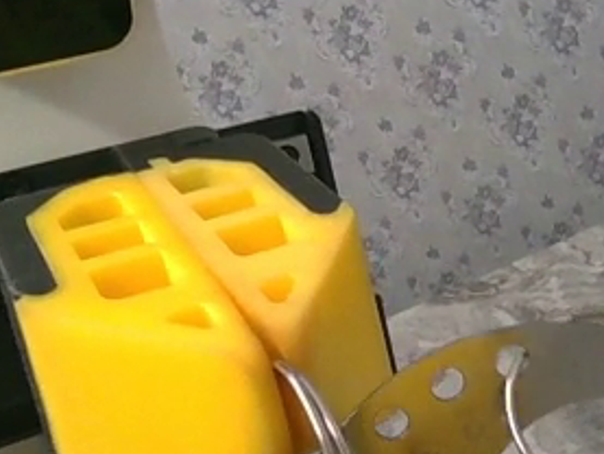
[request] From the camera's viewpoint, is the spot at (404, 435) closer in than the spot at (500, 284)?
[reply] yes
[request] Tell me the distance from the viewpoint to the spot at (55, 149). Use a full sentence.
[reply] From where the picture was taken, the spot at (55, 149) is about 18 cm away.
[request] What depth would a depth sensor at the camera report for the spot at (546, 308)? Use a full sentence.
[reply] The distance between the lens and the spot at (546, 308) is 65 cm.
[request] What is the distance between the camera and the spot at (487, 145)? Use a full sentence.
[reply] In camera coordinates, the spot at (487, 145) has a depth of 76 cm.
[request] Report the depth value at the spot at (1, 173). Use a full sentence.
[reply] The spot at (1, 173) sits 17 cm from the camera.
